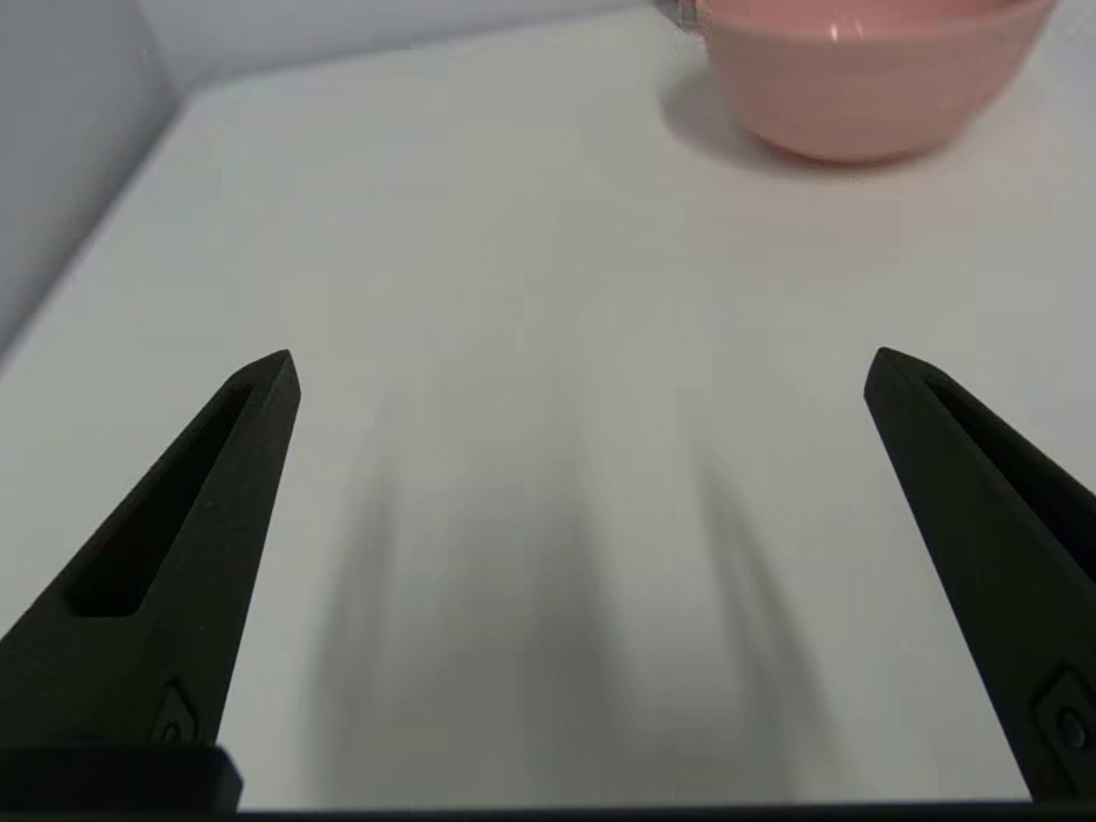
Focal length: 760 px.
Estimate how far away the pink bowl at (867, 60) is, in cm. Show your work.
Actual span: about 12.0 cm
Opposite edges: (712, 68), (1017, 68)
Apparent span = 1017 - 712 = 305 px
Depth = focal length * actual span / apparent span = 760 * 12.0 / 305 = 29.9 cm
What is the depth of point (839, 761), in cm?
17.1
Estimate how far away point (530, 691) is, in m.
0.194
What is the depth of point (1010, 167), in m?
0.332
